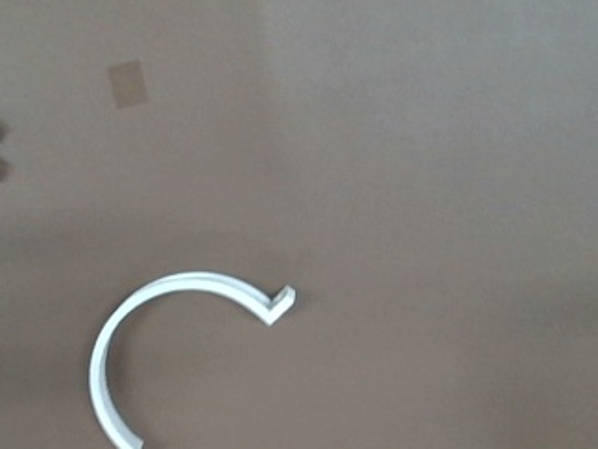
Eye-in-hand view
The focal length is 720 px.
estimated depth of the surface at (x=227, y=121): 524mm.
camera-to-surface at (x=292, y=326) distance: 549mm.
point-to-point distance the surface at (x=67, y=124)–the surface at (x=514, y=287): 352mm.
